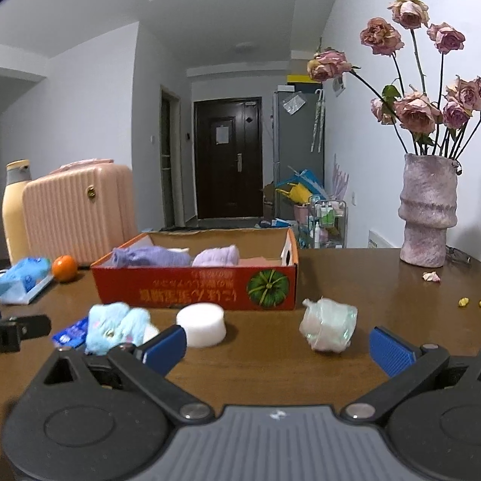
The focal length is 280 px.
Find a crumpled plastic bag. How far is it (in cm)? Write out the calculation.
Pixel: (328, 324)
Opposite edges: (301, 321), (354, 329)
Size in pixels = sqrt((354 - 301)**2 + (329 - 321)**2) = 54 px
Physical size ~ 6.0 cm
Depth = focal length * physical size / size in pixels = 280 * 6.0 / 54 = 31.1 cm
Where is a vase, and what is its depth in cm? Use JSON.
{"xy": [428, 212], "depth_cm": 51.9}
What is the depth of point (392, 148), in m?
1.200
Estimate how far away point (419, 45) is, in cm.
73.4
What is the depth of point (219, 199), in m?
4.899
